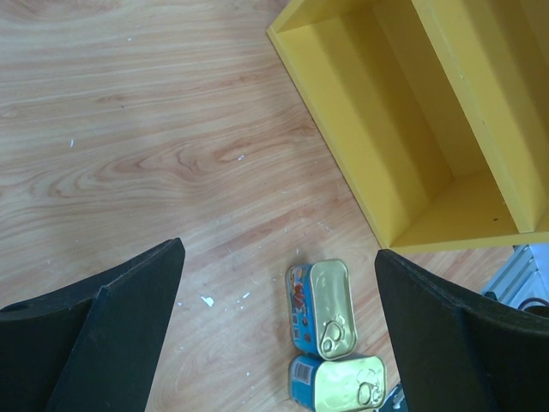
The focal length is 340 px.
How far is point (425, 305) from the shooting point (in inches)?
3.85

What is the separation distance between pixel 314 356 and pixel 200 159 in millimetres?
242

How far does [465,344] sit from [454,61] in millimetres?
299

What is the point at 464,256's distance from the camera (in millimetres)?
588

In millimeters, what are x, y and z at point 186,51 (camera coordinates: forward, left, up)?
(369, 103, 174)

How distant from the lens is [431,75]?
0.532 metres

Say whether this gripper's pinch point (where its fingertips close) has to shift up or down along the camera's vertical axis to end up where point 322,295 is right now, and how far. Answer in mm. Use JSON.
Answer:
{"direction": "down", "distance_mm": 72}

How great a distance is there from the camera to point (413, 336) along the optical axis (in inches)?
4.17

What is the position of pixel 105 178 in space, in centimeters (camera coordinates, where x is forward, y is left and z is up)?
(30.2, 15.8, 2.8)

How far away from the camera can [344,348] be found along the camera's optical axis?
1.146 ft

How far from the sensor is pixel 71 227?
0.282m

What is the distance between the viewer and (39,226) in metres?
0.269

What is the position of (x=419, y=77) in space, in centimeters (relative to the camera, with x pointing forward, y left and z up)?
(54.7, -22.9, 21.6)

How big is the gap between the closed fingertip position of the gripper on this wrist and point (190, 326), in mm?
211

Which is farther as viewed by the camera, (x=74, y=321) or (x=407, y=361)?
(x=407, y=361)

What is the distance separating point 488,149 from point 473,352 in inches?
11.75

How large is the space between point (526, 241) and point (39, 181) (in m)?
0.452

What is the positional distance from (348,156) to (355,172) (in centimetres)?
2.3

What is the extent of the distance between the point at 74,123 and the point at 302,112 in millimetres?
264

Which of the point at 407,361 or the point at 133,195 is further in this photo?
the point at 133,195

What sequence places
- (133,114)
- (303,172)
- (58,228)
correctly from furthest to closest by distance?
(303,172), (133,114), (58,228)

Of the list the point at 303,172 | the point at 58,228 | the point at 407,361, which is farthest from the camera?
the point at 303,172

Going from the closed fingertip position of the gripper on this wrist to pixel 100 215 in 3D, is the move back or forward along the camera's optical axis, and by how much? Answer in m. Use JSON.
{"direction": "forward", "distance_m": 0.146}

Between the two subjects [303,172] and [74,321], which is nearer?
[74,321]

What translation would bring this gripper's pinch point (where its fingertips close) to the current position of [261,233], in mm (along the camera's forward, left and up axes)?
(229, 20, -9)

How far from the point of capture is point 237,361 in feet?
1.106
